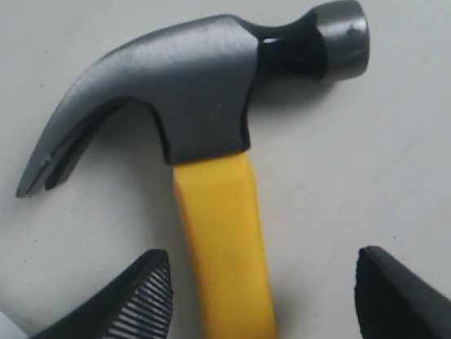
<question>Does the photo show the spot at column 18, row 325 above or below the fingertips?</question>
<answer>The spot at column 18, row 325 appears below the fingertips in the photo.</answer>
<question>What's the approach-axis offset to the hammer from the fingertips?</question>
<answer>The hammer: 1.1 cm.</answer>
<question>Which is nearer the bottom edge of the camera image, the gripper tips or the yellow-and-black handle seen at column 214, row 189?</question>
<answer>The gripper tips are nearer the bottom of the camera image than the yellow-and-black handle seen at column 214, row 189.</answer>
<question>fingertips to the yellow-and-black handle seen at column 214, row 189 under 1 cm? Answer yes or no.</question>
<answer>No.</answer>
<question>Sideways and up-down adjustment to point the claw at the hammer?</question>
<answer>2.0 cm to the left and 5.9 cm up should do it.</answer>
